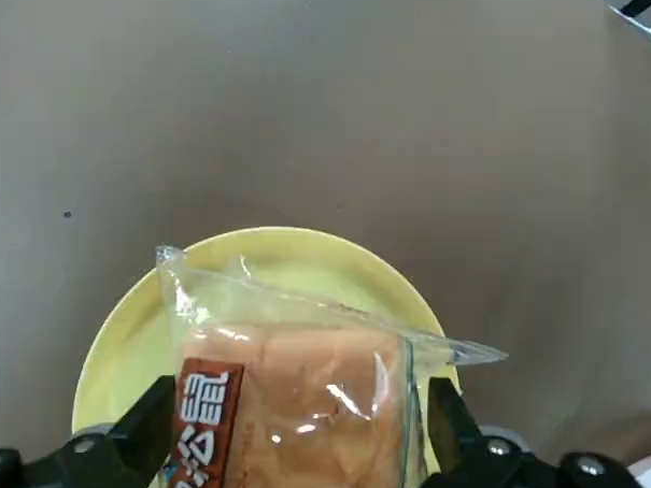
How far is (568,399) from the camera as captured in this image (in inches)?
9.35

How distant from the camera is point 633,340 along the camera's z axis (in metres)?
0.245

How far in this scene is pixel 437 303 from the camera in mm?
232

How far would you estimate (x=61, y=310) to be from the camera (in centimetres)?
20.9

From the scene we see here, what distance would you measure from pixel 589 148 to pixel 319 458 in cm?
23.6

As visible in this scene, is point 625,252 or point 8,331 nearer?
point 8,331

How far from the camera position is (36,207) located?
0.693 ft

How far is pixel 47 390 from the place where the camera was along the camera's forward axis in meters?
0.206

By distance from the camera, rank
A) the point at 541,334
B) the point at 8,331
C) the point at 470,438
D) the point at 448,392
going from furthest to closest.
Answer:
the point at 541,334, the point at 8,331, the point at 448,392, the point at 470,438

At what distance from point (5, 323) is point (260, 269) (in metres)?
0.128

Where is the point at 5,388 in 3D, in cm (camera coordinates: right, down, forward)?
(-15.6, 7.1, 20.4)

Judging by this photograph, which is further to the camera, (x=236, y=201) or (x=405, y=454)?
(x=236, y=201)

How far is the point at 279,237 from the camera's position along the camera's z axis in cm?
21.1

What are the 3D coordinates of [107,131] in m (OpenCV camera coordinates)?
(-0.114, -0.059, 0.218)

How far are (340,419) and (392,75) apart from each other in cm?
18.8

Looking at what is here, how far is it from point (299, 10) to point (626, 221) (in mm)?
231

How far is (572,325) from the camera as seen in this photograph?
24.1 cm

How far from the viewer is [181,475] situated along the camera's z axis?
0.129m

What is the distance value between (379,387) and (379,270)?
0.081 m

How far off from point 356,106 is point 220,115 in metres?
0.075

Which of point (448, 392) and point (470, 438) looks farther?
point (448, 392)

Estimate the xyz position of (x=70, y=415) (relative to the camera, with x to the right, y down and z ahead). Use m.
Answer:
(-0.127, 0.085, 0.206)

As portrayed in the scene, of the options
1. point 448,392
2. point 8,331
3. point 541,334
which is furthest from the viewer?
point 541,334
